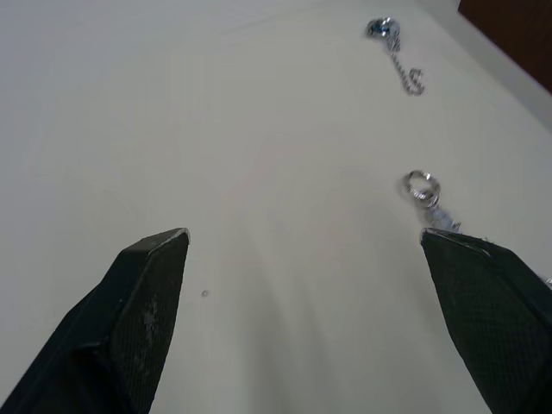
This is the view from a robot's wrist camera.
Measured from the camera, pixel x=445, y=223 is 17.9 cm away.
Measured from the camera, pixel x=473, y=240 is 8.1 cm away.
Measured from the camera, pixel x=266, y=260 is 18.3 cm away.
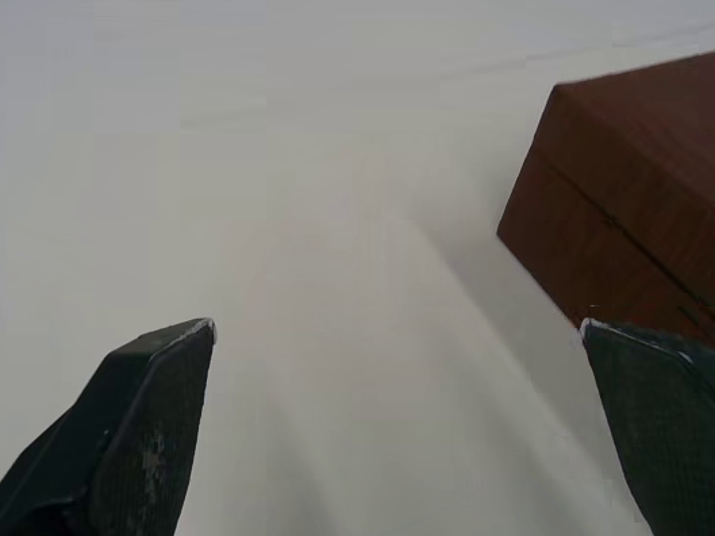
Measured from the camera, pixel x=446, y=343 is 21.3 cm away.
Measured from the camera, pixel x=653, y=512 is 7.8 cm away.
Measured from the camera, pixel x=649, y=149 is 16.8 cm away.
